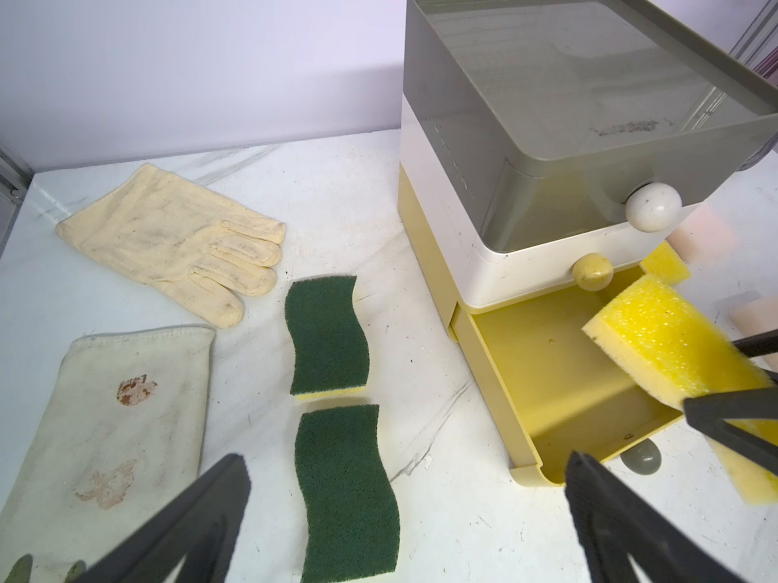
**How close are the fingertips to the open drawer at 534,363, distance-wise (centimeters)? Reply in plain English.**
The open drawer is 27.1 centimeters away.

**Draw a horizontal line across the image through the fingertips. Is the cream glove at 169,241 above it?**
Yep.

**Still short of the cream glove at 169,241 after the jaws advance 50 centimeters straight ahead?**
Nope.

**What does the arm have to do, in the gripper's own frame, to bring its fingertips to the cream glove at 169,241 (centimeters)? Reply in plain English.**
In the end effector's own frame, reaching the cream glove at 169,241 takes a move of 27.6 centimeters left, 3.9 centimeters down and 29.5 centimeters forward.

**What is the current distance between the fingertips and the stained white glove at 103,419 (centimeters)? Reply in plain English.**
Around 32.9 centimeters to the stained white glove at 103,419.

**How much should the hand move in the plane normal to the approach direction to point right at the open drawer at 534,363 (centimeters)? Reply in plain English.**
The in-plane displacement from the gripper axis to the open drawer at 534,363 amounts to 12.6 centimeters right and 12.8 centimeters down.

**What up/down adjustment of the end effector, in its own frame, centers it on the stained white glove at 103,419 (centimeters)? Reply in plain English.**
The gripper's vertical error to the stained white glove at 103,419, expressed in its own frame, is 13.5 centimeters down.

